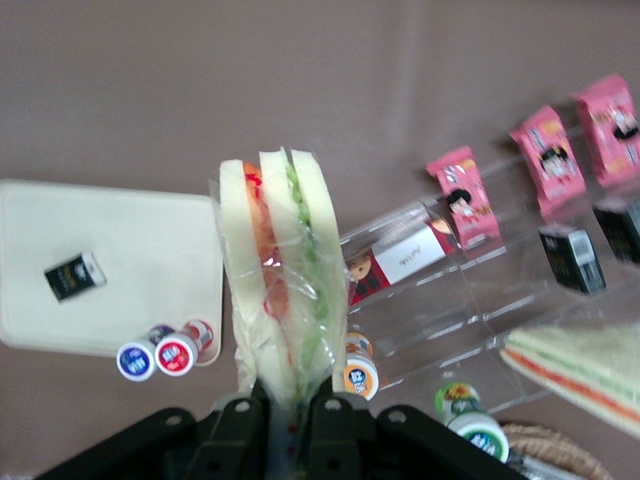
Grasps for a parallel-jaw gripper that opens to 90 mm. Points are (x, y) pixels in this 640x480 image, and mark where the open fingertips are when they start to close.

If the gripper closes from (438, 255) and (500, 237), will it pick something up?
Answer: No

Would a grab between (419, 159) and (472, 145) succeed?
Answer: No

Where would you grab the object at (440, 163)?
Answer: [[435, 207], [486, 189]]

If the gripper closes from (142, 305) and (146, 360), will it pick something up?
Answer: No

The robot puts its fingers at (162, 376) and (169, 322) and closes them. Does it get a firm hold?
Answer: Yes

